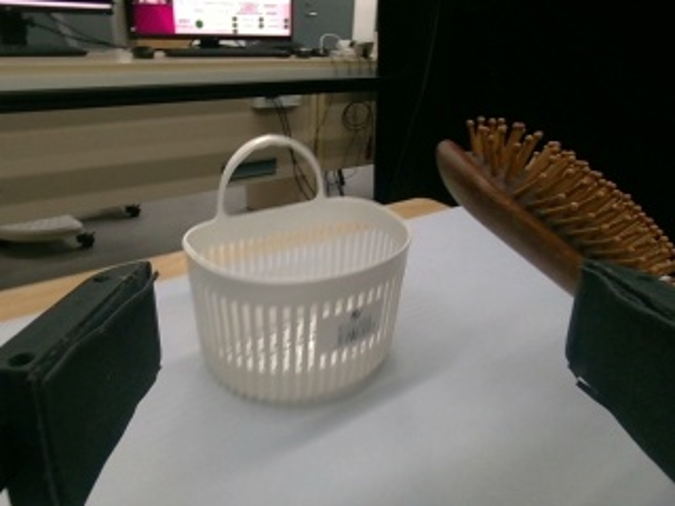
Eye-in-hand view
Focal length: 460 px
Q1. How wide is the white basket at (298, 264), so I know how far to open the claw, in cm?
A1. Approximately 16 cm

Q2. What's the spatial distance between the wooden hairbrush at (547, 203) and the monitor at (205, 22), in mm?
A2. Approximately 1755 mm

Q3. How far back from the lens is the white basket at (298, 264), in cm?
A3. Approximately 38 cm

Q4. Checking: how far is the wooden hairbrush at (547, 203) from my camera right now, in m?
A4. Approximately 0.18 m

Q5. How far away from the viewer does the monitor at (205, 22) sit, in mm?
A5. Approximately 1653 mm

